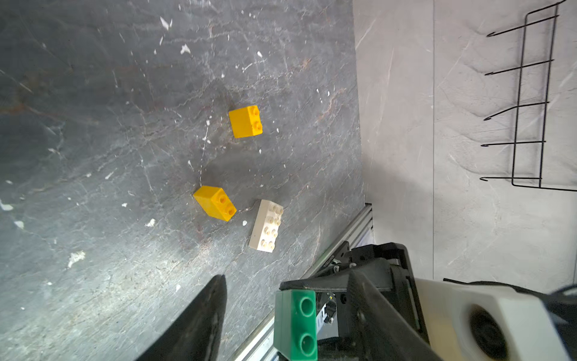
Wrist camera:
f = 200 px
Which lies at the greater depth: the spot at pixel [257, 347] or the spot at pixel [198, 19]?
spot at pixel [257, 347]
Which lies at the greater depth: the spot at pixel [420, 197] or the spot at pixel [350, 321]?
spot at pixel [420, 197]
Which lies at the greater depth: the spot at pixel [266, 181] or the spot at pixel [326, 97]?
spot at pixel [326, 97]
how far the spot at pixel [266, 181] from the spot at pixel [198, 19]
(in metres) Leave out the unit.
0.200
